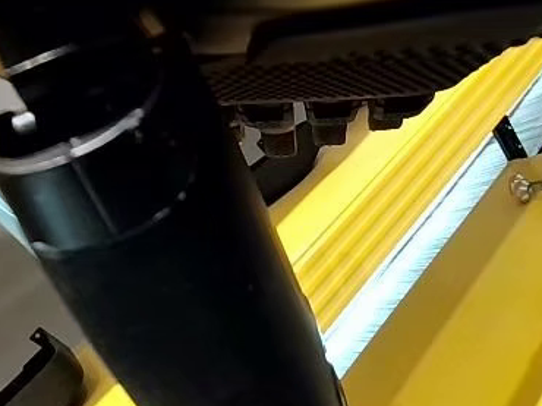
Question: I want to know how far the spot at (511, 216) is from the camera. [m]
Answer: Depth: 0.886 m.

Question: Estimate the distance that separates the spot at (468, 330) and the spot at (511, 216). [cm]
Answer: approx 30.9 cm

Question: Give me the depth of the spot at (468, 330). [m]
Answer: 0.699 m, roughly.

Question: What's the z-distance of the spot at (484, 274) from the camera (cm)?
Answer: I'd estimate 78.8 cm.

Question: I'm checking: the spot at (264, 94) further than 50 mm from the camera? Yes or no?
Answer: Yes

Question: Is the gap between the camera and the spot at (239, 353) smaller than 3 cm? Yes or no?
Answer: No

